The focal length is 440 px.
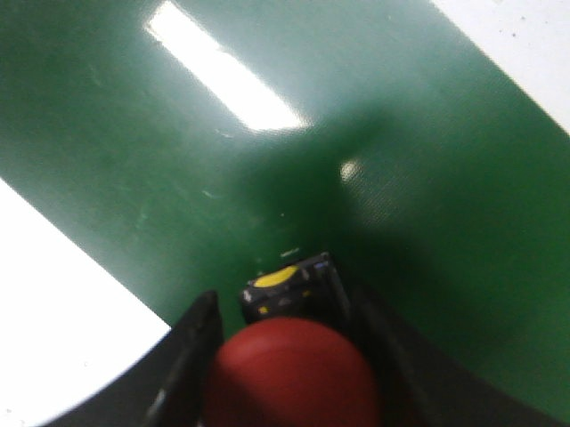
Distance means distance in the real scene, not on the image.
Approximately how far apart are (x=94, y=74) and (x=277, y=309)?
0.348ft

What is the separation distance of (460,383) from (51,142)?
0.153m

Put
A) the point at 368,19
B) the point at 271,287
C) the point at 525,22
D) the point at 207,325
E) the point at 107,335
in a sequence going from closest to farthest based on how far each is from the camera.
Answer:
the point at 207,325
the point at 271,287
the point at 368,19
the point at 525,22
the point at 107,335

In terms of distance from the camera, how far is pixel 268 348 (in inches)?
3.62

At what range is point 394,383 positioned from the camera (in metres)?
0.079

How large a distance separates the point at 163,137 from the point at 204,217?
0.106 ft

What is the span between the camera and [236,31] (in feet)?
0.498

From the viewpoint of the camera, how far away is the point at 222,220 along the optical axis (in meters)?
0.160

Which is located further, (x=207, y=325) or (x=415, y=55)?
(x=415, y=55)

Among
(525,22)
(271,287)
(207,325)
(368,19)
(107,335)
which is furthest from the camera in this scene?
(107,335)

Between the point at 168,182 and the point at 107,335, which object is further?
the point at 107,335

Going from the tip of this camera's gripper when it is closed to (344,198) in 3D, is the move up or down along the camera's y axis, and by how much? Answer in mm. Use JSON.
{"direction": "up", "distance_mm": 33}

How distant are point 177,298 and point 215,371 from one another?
0.076 m

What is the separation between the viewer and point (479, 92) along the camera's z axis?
14.9 cm

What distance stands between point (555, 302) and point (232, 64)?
0.461 ft

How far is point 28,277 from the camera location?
0.798 feet

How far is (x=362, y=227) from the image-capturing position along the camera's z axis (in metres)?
0.157

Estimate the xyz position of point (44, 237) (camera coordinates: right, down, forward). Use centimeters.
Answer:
(-12.9, 1.9, 24.0)

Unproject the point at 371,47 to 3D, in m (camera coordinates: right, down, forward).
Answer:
(0.030, -0.053, 0.150)

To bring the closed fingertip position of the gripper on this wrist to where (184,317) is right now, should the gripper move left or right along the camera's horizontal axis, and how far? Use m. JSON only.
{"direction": "left", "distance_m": 0.025}

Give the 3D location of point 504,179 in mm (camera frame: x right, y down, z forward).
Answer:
(76, -8, 151)

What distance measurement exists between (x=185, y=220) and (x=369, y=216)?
0.067m

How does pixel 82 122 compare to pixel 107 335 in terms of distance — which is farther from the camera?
pixel 107 335

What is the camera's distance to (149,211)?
0.531ft

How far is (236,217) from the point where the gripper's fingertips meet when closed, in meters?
0.055

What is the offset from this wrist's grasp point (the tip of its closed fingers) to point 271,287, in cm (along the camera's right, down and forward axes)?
(-0.6, -0.8, 0.5)

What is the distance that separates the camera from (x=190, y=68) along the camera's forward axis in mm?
154
